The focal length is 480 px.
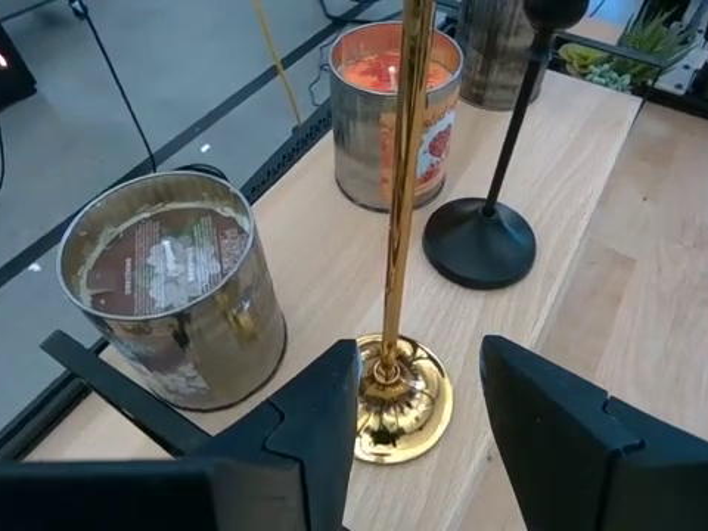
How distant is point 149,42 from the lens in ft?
7.850

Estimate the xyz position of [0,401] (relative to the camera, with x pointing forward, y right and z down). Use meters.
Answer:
(1.283, -0.935, 0.362)

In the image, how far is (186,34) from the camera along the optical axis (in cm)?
243.1

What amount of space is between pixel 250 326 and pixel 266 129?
1870mm

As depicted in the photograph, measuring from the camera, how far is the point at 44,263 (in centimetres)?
156.4

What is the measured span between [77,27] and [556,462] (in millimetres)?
3084

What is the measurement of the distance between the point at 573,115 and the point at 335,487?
374mm

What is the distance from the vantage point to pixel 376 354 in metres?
0.238

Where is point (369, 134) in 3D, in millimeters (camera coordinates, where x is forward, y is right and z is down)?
(267, 9, -73)

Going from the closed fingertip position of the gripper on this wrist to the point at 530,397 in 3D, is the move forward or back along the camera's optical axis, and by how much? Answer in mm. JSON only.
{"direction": "back", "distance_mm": 30}

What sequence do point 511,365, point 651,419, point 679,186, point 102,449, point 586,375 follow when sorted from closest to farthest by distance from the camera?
1. point 651,419
2. point 511,365
3. point 102,449
4. point 586,375
5. point 679,186

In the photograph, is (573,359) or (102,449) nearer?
(102,449)

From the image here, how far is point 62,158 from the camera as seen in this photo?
187.7 cm

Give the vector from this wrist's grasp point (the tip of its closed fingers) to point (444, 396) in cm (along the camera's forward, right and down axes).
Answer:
(12.3, 3.0, 4.4)

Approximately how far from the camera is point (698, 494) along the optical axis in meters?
0.043

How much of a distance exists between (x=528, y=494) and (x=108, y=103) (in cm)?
239.7

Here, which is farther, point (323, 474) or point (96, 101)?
point (96, 101)

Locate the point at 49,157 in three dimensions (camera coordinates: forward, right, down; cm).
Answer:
(188.5, -118.0, -42.1)

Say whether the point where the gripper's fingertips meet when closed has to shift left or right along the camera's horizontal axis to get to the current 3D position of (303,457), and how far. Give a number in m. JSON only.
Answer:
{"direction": "left", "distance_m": 0.020}

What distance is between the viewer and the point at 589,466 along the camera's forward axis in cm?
6.2

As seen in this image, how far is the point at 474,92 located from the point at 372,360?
9.54 inches

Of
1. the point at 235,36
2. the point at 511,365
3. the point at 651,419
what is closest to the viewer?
the point at 651,419

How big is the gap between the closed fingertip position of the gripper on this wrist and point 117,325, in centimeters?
11.5

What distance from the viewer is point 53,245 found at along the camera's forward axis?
1.607 m

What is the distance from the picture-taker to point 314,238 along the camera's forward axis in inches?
11.77

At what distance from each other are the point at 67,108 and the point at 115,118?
0.244 m

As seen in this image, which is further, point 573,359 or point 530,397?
point 573,359
